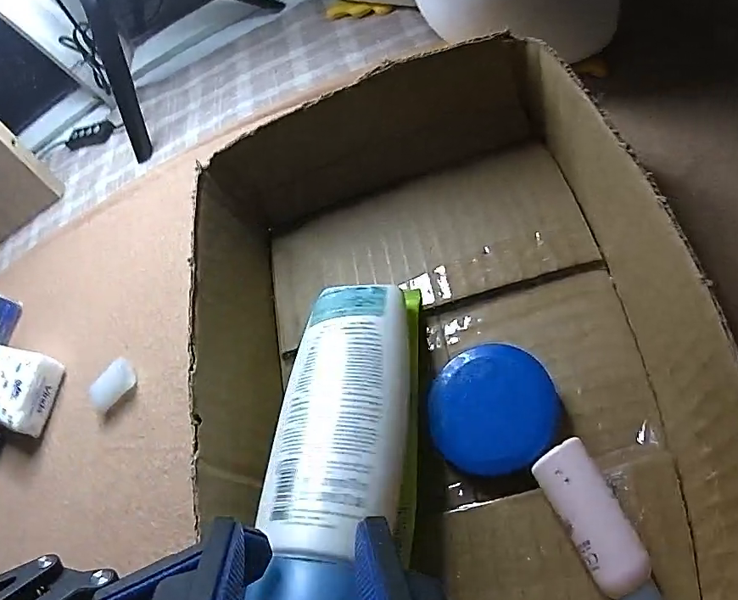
What's the as-the-crow-flies distance from the cardboard box at [710, 352] to the white block at [113, 384]? In centimetres, please. Just the number.
=> 28.6
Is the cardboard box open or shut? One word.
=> Open
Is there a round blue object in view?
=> Yes, there is.
In terms of distance to the camera, which is greater: the white block at [113, 384] or the pink tube at [600, 531]?
=> white block
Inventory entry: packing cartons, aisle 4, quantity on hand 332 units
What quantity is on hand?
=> 332 units
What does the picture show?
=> A gripper is over an open cardboard box holding a white bottle, a round blue object and a pale pink item, with a few small things on the surface beside it.
